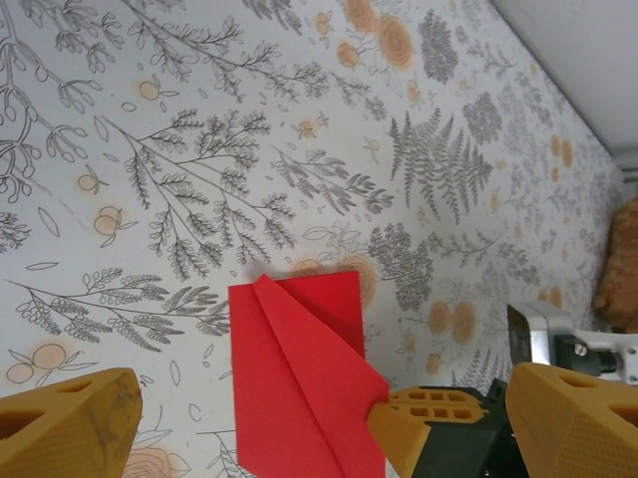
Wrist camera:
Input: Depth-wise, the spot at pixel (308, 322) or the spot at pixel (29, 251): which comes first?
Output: spot at pixel (29, 251)
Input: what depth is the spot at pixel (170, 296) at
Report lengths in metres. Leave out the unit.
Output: 0.198
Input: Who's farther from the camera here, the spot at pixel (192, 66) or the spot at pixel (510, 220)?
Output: spot at pixel (510, 220)
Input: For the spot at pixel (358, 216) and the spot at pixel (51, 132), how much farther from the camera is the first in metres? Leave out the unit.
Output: 0.114
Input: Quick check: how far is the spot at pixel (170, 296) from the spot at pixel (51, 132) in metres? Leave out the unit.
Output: 0.090
